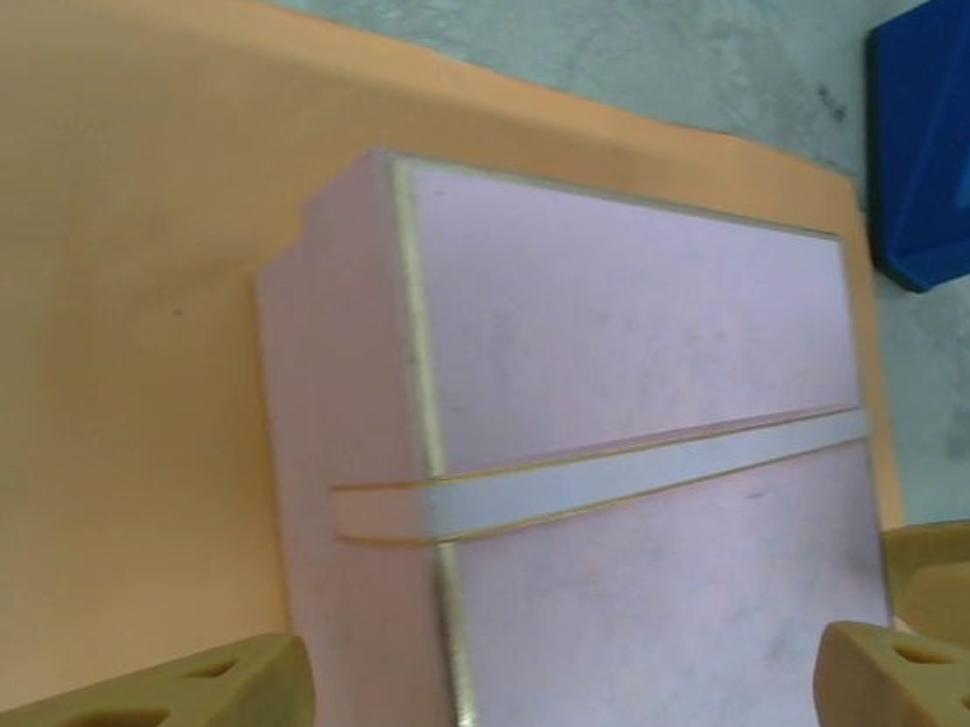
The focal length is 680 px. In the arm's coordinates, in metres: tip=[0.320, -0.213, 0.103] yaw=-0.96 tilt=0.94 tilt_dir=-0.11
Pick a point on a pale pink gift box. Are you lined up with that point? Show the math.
Pale pink gift box: at (568, 413)
Where the gripper would land if lowered straight down: (474, 640)
Offset right in the picture: about 0.017 m
Offset up in the picture: about 0.038 m
Picture right, in the arm's axes = (cos(yaw), sin(yaw)) = (cos(-0.96), sin(-0.96)) = (0.574, -0.819)
Picture up, in the arm's axes = (-sin(yaw), cos(yaw)) = (0.819, 0.574)
Move = offset right * picture right + offset up * picture up = 0.017 * (0.574, -0.819) + 0.038 * (0.819, 0.574) = (0.041, 0.008) m
Target = tip + move = (0.320, -0.213) + (0.041, 0.008) = (0.361, -0.205) m
Distance to move = sqrt(0.041^2 + 0.008^2) = 0.042 m
Lined up (within 0.02 m)? 0.042 >= 0.02, so no
